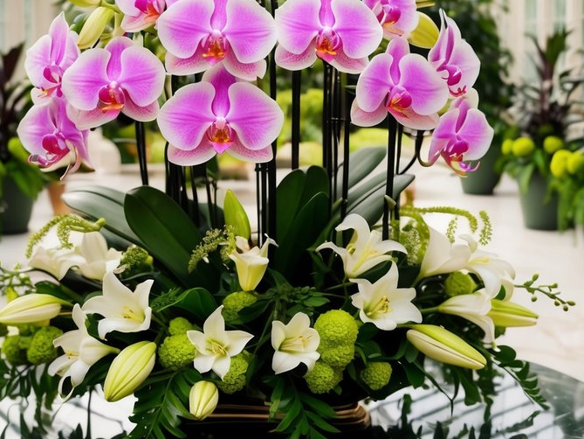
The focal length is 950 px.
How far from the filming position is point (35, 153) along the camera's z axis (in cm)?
128

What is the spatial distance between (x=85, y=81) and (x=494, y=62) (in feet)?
33.3

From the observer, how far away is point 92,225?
4.55 ft

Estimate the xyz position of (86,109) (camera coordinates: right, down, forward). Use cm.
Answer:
(-26, -14, 117)

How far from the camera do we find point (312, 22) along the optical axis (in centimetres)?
113

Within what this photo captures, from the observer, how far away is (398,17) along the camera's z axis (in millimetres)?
1199

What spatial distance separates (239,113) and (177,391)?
372 mm

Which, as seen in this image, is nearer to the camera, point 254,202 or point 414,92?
point 414,92

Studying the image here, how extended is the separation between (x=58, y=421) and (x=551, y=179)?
16.5ft

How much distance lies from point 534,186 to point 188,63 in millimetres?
6197

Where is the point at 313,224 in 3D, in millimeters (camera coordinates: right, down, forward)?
(30, 6, 1339)

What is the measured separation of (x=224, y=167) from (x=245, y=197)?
1.05m

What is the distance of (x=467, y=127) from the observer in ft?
4.22

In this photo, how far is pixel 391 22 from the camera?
47.3 inches

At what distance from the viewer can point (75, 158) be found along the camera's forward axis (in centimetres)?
129

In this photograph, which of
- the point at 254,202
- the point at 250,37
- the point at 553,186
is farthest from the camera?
the point at 254,202

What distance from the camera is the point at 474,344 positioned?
138cm

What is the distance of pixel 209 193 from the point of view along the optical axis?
1.37 m

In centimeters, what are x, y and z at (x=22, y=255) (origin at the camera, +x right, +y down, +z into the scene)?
(-171, 23, 596)

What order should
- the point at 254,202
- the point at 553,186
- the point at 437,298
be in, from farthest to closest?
the point at 254,202 → the point at 553,186 → the point at 437,298

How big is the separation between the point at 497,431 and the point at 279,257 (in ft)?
1.35

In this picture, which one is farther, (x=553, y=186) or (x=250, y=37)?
(x=553, y=186)
